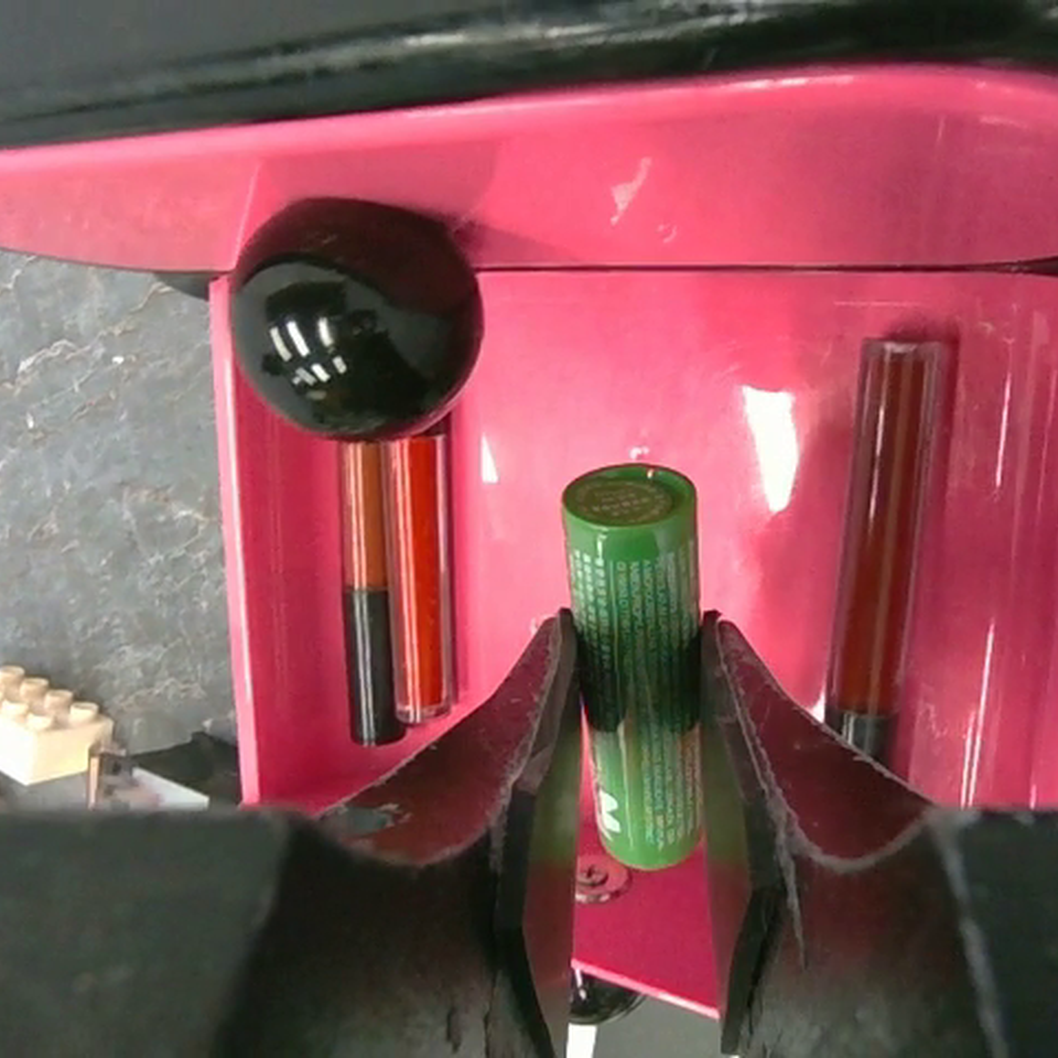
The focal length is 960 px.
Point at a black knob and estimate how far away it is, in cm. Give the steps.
Pixel: (358, 329)
Opposite edges: (232, 321), (479, 321)
Size in pixels = 479 - 232 = 247 px
True size ≈ 2.9 cm
Depth = focal length × true size / size in pixels = 960 × 2.9 / 247 = 11.3 cm
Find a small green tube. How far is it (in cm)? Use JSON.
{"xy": [629, 505], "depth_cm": 12.4}
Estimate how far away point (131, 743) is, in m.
0.37
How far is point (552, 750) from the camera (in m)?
0.09
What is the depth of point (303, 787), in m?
0.23
